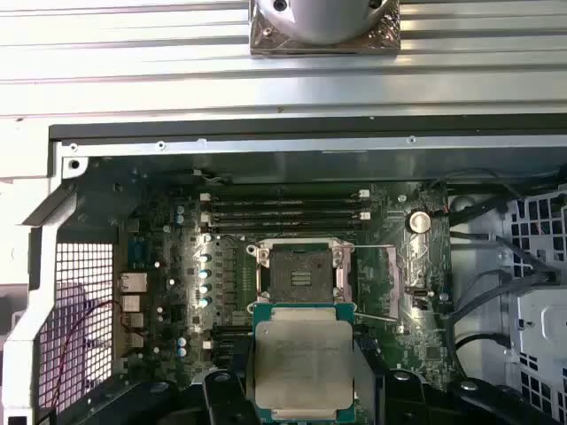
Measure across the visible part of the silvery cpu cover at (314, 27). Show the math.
Actual size ≈ 15.5 cm
Endpoints: (251, 27), (399, 27)
Size in pixels = 399 - 251 = 148 px
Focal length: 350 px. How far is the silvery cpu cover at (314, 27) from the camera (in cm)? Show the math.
Distance from the camera = focal length * actual size / size in pixels = 350 * 15.5 / 148 = 36.7 cm
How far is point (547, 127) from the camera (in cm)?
18.9
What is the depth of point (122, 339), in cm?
31.2
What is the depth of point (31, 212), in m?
0.197
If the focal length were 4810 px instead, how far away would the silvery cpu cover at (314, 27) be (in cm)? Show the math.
Distance from the camera = focal length * actual size / size in pixels = 4810 * 15.5 / 148 = 503.8 cm
